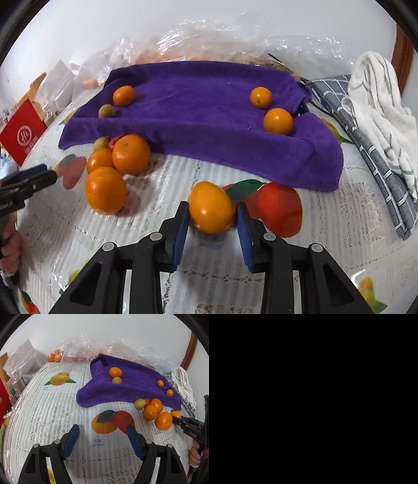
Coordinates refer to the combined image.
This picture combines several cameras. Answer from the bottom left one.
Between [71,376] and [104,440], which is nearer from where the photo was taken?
[104,440]

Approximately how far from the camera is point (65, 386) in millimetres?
173

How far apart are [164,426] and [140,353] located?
14.57 inches

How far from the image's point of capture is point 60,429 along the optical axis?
0.11m

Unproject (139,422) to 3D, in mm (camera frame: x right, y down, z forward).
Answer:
(74, 37, 151)

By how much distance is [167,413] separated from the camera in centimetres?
13.5

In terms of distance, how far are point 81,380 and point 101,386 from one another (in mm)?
81

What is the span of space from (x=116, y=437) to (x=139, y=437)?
0.170 feet

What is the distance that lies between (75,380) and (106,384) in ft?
0.31

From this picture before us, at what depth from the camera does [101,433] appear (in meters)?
0.12

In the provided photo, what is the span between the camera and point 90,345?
26.2 centimetres

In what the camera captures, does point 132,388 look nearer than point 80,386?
Yes

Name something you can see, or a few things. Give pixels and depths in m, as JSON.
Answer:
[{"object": "purple towel", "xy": [130, 387], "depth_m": 0.158}]

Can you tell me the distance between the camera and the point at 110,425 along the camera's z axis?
13.5 centimetres

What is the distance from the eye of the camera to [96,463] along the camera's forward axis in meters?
0.09

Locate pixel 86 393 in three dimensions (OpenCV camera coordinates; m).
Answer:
(-0.031, -0.021, 0.146)

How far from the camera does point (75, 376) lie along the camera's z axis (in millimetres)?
205

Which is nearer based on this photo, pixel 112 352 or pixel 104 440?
pixel 104 440
